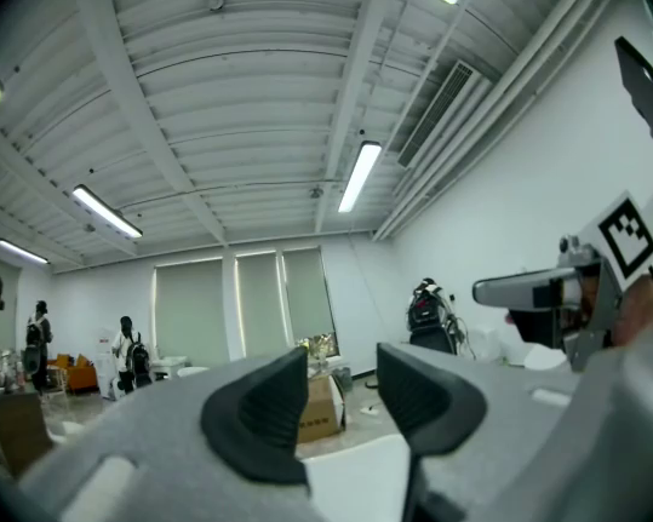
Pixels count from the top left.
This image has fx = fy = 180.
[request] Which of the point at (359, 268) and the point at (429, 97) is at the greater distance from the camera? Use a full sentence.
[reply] Checking the point at (359, 268) against the point at (429, 97), the farther from the camera turns out to be the point at (359, 268).
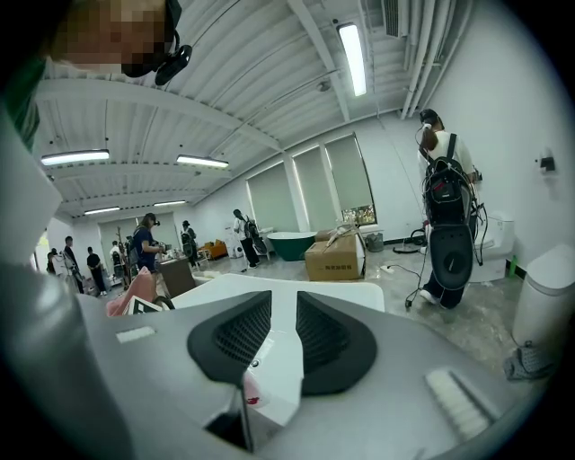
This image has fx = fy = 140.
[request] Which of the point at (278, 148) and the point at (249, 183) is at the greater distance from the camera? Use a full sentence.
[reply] Checking the point at (278, 148) against the point at (249, 183), the farther from the camera turns out to be the point at (249, 183).
